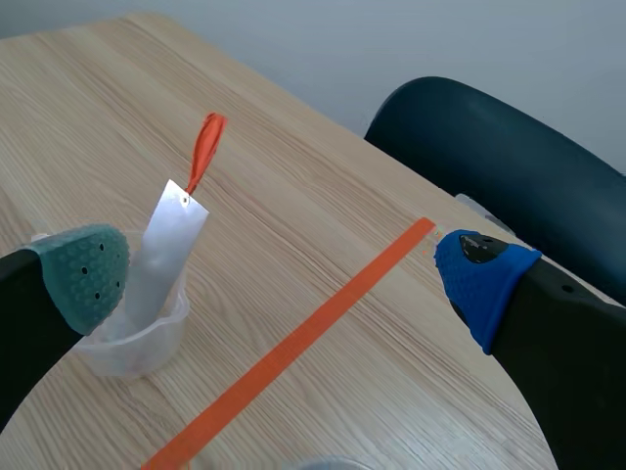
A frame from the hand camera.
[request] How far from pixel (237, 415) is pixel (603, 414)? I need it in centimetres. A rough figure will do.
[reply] 27 cm
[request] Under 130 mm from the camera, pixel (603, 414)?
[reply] yes
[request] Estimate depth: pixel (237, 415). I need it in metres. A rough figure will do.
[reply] 0.29 m
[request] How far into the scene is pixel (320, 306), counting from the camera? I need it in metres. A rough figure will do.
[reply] 0.36 m
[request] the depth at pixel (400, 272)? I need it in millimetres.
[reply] 404 mm
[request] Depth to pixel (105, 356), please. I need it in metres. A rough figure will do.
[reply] 0.25 m
